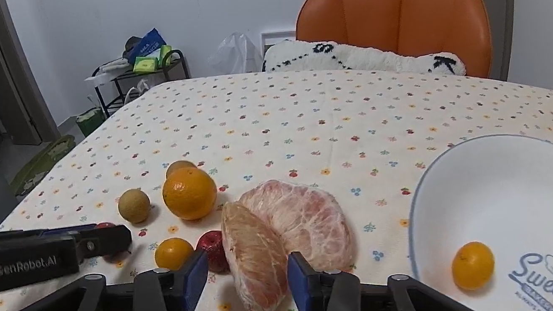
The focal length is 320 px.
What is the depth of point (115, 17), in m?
1.737
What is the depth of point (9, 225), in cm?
27.3
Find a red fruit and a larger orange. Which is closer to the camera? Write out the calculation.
Red fruit: at (211, 241), depth ≈ 18.3 cm
Larger orange: at (190, 191), depth ≈ 21.2 cm
Comparison: 18.3 < 21.2
Closer to the camera: red fruit
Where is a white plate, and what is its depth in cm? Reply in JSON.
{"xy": [502, 191], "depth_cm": 16.6}
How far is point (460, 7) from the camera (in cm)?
45.3
